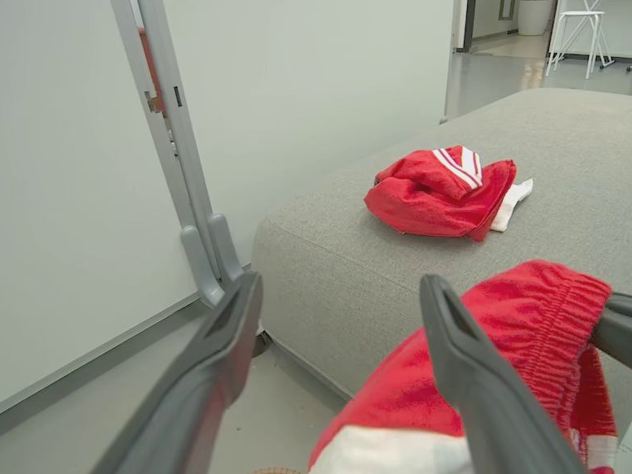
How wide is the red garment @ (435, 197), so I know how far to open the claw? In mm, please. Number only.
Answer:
149
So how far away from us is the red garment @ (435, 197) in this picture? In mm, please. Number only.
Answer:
471
